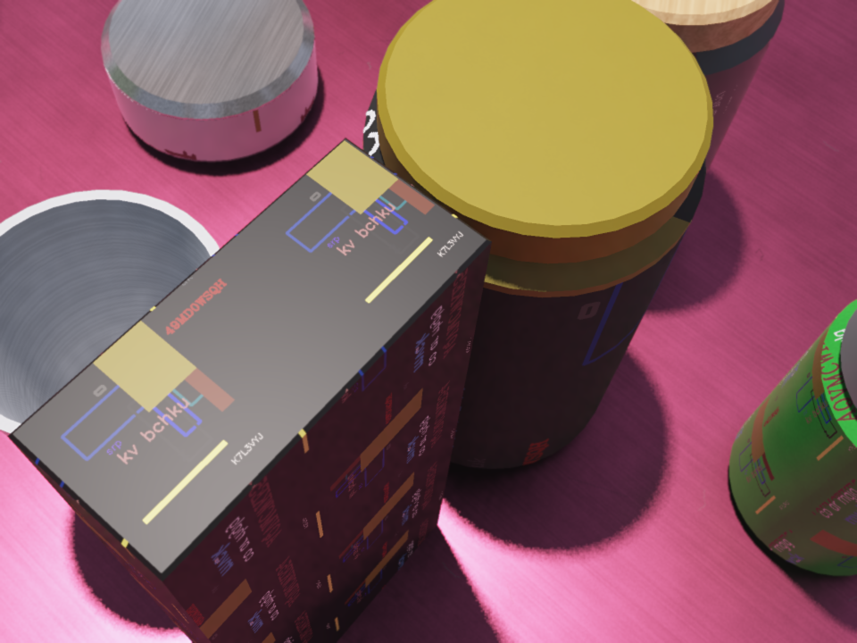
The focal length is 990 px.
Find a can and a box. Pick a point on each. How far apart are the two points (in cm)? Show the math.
Can: pixel (212, 73), depth ≈ 38.4 cm
Box: pixel (279, 411), depth ≈ 16.3 cm
Offset in the image plane ≈ 12.6 cm
Depth offset = 38.4 - 16.3 = 22.1 cm
Straight-line distance = sqrt(offset in the image plane^2 + depth offset^2) = sqrt(12.6^2 + 22.1^2) = 25.4 cm
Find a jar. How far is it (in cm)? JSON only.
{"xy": [552, 189], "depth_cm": 22.4}
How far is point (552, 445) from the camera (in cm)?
33.7
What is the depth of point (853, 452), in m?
0.268
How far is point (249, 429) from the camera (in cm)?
16.1
